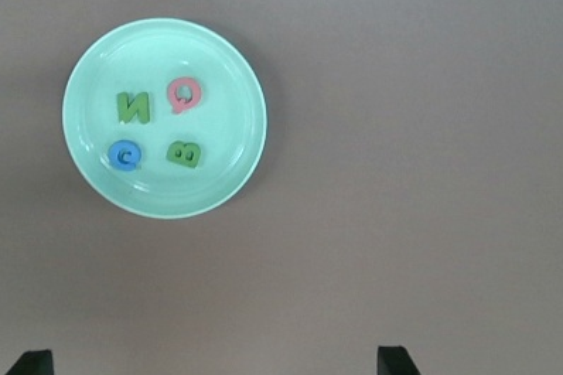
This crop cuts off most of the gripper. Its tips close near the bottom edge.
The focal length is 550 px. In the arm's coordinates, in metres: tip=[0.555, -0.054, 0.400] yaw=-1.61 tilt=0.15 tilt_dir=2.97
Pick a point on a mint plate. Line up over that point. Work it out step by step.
Mint plate: pixel (164, 50)
Where the gripper would land: (244, 114)
Offset right in the picture: about -0.078 m
Offset up in the picture: about 0.063 m
Picture right, in the arm's axes = (cos(yaw), sin(yaw)) = (cos(-1.61), sin(-1.61)) = (-0.039, -0.999)
Picture up, in the arm's axes = (-sin(yaw), cos(yaw)) = (0.999, -0.039)
Move = offset right * picture right + offset up * picture up = -0.078 * (-0.039, -0.999) + 0.063 * (0.999, -0.039) = (0.066, 0.075) m
Target = tip + move = (0.555, -0.054) + (0.066, 0.075) = (0.621, 0.021) m
Distance to move = sqrt(0.066^2 + 0.075^2) = 0.100 m
Lined up before moving (within 0.02 m)? 0.100 >= 0.02, so no
